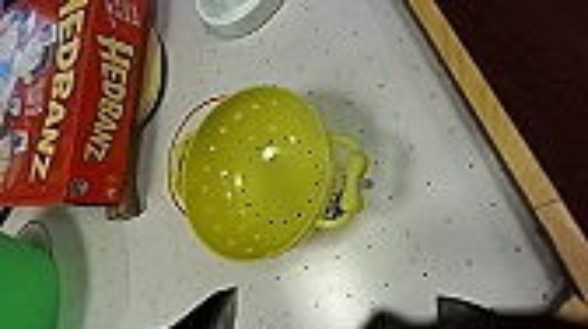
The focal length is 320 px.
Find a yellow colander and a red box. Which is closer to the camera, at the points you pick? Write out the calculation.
Yellow colander: pixel (253, 166), depth: about 26.3 cm
Red box: pixel (71, 40), depth: about 33.1 cm
Compare the depths: 26.3 < 33.1
Answer: yellow colander
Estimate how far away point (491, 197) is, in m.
0.184
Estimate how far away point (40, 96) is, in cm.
34.5
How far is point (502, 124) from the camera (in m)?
0.174
